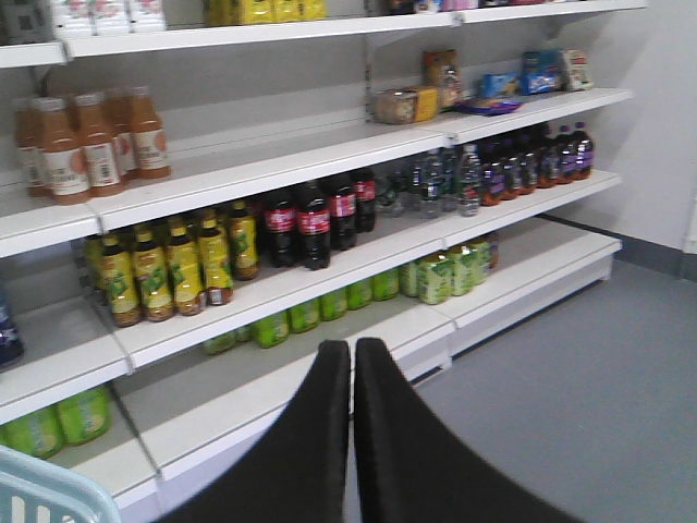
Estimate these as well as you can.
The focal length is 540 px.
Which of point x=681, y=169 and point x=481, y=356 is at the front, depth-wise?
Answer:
Point x=481, y=356.
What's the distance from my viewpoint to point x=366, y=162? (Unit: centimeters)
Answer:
131 centimetres.
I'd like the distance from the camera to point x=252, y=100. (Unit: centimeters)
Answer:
144 centimetres.
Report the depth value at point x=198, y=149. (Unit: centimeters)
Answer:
138 centimetres.
